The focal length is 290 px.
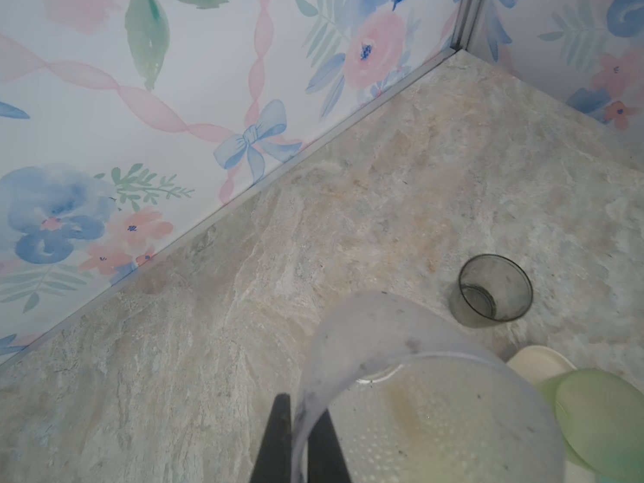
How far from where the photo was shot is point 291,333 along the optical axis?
415mm

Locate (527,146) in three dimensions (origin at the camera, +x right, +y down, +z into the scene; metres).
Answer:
(0.340, -0.148, 0.507)

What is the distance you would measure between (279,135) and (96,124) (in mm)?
278

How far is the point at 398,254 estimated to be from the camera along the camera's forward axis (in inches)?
17.69

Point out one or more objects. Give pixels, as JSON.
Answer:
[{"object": "frosted clear glass", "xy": [426, 408]}]

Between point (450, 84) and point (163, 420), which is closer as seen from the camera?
point (163, 420)

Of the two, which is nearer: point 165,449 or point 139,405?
point 165,449

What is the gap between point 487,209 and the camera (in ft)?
1.529

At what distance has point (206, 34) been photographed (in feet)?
1.163

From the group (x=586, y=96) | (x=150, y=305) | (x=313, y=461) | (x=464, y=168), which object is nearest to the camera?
(x=313, y=461)

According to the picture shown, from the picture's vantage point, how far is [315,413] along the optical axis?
0.075 metres

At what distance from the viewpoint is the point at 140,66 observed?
331 mm

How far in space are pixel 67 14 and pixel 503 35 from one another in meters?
0.715

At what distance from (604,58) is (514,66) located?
14.5 centimetres

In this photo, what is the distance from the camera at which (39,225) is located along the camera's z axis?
0.365 metres

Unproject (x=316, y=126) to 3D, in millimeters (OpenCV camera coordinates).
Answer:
(-12, -211, 573)

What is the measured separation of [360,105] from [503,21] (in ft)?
1.007

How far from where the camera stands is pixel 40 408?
1.325 feet
